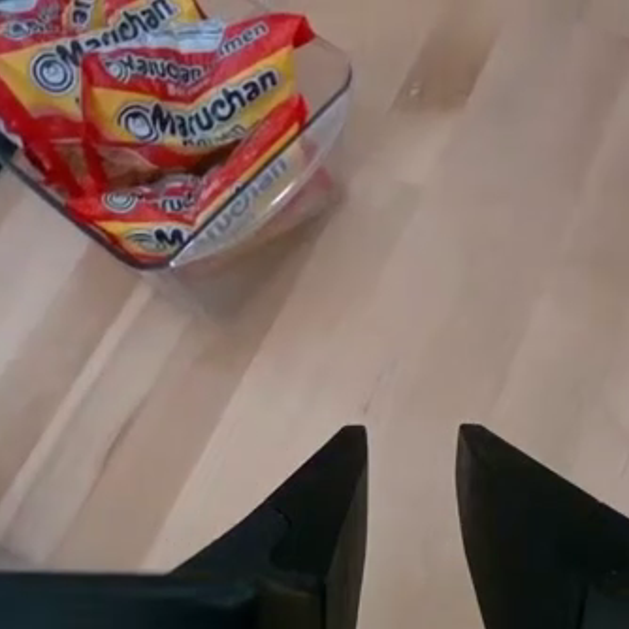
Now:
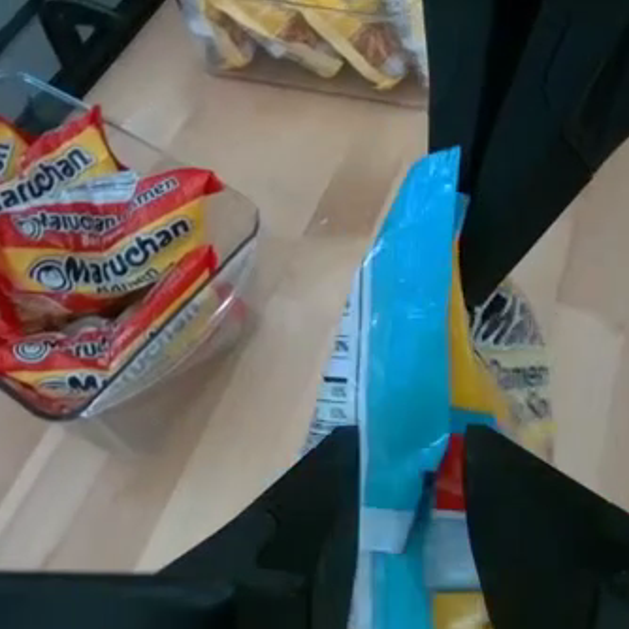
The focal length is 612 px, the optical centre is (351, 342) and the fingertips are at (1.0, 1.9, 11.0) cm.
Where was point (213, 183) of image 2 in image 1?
[304, 31]
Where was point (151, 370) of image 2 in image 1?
[236, 227]
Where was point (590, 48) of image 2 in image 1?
out of view
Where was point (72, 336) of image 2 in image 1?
[158, 190]
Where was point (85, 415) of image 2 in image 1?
[173, 264]
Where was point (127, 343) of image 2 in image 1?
[212, 198]
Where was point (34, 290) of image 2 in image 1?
[122, 141]
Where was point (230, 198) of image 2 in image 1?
[321, 50]
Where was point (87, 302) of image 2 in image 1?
[173, 158]
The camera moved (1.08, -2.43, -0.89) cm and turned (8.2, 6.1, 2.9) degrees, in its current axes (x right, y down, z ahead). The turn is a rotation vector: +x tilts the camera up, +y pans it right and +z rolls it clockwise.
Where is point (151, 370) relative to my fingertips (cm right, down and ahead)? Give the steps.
In image 1: (236, 227)
Lens distortion: small
Corrected for the turn = (236, 227) rotated by (-8.2, -6.1, -2.9) degrees = (166, 322)
Disparity in y = 322 − 370 = -48 px
Pixels from centre = 322 − 342 = -20 px
Depth = (focal length × move down − pixels from centre × move ahead) ÷ disparity = (612 × (-2.43) − (-20) × (-0.89)) ÷ (-48) = (-1487.16 − 17.8) ÷ (-48) = -1504.96 ÷ (-48) = 31.4 cm
Right of the camera = (x − centre x) × depth ÷ focal length = (151 − 351) × 31.4 ÷ 612 = -10.3 cm
Down from the camera = (y − centre y) × depth ÷ focal length = (370 − 342) × 31.4 ÷ 612 = 1.4 cm
From the fingertips = (right, down, depth) − fingertips = (-10.3, 1.4, 31.4) − (1.0, 1.9, 11.0) = (-11.3, -0.5, 20.4) cm
Between the fingers? no
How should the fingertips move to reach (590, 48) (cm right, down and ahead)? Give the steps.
In image 1: out of view, so can't triangulate
Depth by eye ≈ 10.2 cm
Right of the camera = (x − centre x) × depth ÷ focal length = (590 − 351) × 10.2 ÷ 612 = 4.0 cm
Down from the camera = (y − centre y) × depth ÷ focal length = (48 − 342) × 10.2 ÷ 612 = -4.9 cm
From the fingertips = (right, down, depth) − fingertips = (4.0, -4.9, 10.2) − (1.0, 1.9, 11.0) = (3.0, -6.8, -0.8) cm
Between the fingers? no
